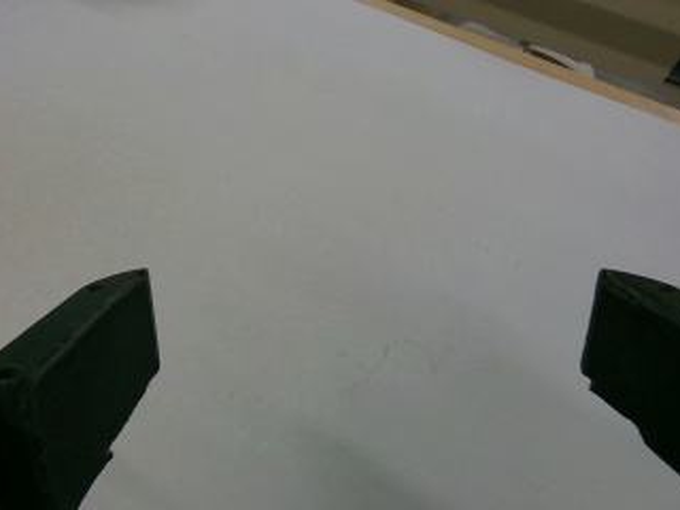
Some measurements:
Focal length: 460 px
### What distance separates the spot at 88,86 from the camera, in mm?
about 253 mm

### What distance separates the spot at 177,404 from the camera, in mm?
about 141 mm

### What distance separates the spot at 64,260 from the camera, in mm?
about 170 mm

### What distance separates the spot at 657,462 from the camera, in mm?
about 158 mm

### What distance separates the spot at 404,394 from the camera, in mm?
about 158 mm

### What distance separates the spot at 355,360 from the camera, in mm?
about 164 mm

